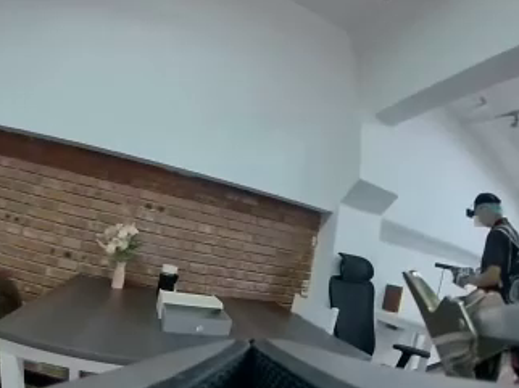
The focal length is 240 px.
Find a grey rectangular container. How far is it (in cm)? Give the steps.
Pixel: (181, 319)
Opposite edges: (163, 317), (231, 324)
Apparent size = √((231 − 163)² + (324 − 317)²) = 68 px
True size ≈ 23.5 cm
Depth = focal length × true size ÷ apparent size = 240 × 23.5 ÷ 68 = 82.9 cm
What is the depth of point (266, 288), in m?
1.534
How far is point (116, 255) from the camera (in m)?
1.053
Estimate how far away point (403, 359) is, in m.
1.239
